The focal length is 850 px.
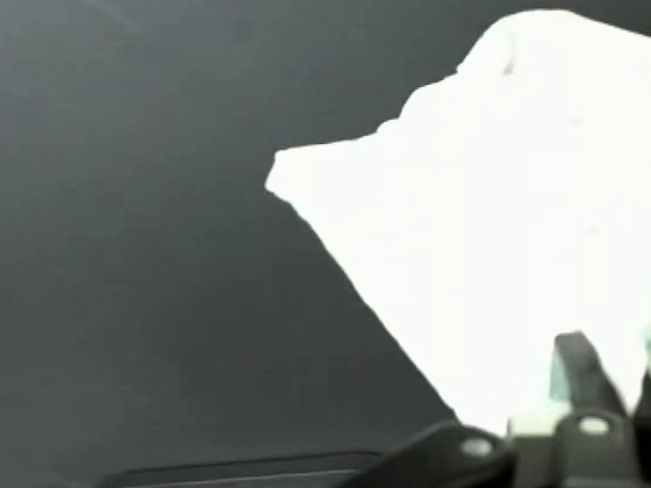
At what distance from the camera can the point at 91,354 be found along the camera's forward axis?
493 millimetres

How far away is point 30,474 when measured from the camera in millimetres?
567

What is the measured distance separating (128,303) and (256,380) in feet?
0.254

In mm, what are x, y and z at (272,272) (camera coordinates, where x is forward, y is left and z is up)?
(425, 25, -14)

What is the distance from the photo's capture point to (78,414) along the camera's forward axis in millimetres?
524

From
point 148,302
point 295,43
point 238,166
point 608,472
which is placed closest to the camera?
point 608,472

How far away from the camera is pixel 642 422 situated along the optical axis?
12.7cm

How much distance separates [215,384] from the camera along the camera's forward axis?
0.478 metres

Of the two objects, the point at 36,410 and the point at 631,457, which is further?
the point at 36,410

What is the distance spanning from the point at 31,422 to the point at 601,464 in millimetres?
485

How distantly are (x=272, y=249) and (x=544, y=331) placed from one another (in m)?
0.266

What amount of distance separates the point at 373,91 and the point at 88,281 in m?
0.195

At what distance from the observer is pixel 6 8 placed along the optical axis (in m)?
0.395

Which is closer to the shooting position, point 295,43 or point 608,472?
point 608,472

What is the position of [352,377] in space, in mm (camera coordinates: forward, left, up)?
(447, -15, -70)

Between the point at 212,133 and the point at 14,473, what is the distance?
0.304m

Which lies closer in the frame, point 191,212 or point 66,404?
point 191,212

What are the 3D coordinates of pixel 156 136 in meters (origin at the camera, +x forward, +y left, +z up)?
(0.404, 0.075, 0.048)

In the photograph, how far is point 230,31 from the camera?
366mm

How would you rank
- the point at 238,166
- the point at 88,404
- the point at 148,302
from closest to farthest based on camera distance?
the point at 238,166
the point at 148,302
the point at 88,404

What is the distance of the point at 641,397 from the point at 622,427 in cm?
1.6

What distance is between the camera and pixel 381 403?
450 millimetres

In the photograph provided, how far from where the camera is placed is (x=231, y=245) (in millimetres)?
424
